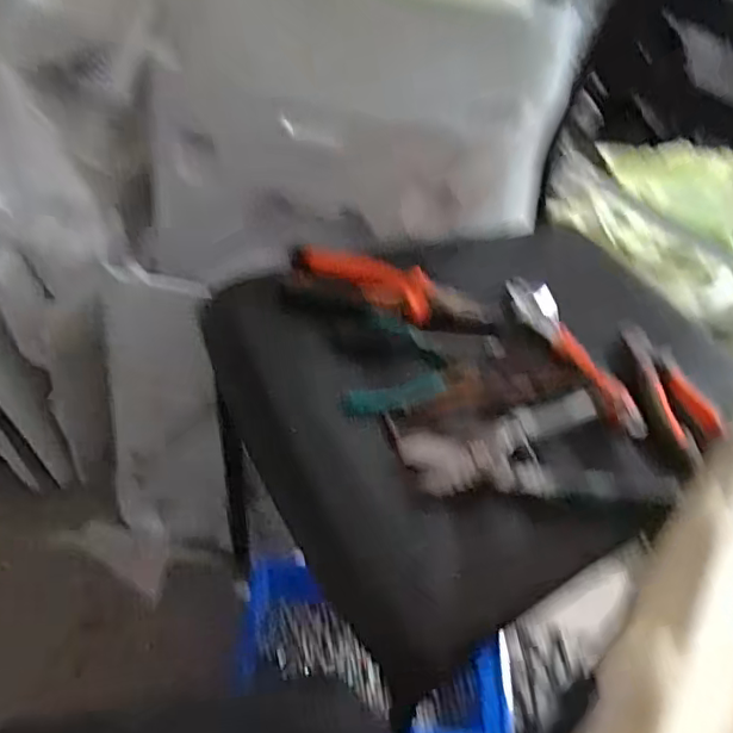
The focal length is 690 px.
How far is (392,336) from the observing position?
0.59 meters

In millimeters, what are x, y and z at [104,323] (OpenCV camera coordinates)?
(-304, -50, 816)

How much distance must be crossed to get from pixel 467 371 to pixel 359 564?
178mm

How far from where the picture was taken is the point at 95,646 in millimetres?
982

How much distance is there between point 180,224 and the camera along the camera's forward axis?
839mm

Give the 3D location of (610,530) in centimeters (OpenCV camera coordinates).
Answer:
(17.0, 11.4, 46.7)

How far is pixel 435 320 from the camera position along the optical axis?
0.61 meters

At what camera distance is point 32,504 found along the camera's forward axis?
0.95 m

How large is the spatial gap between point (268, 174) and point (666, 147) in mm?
1444

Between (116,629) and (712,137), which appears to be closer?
(116,629)

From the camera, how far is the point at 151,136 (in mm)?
769

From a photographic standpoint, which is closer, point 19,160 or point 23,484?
point 19,160

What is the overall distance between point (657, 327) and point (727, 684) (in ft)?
1.82

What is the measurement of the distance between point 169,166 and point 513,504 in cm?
56.0

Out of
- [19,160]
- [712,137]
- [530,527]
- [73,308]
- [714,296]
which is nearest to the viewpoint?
[530,527]

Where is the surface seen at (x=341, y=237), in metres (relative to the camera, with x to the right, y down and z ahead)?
(-0.027, -0.145, 0.776)

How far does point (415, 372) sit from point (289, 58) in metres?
0.46

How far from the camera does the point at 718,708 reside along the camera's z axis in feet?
0.76

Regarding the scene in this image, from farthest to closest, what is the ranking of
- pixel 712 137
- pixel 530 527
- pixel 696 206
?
pixel 712 137
pixel 696 206
pixel 530 527

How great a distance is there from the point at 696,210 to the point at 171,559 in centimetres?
131.2

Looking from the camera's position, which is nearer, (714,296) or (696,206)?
(714,296)

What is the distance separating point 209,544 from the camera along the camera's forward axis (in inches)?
36.66

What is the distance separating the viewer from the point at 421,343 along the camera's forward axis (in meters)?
0.59
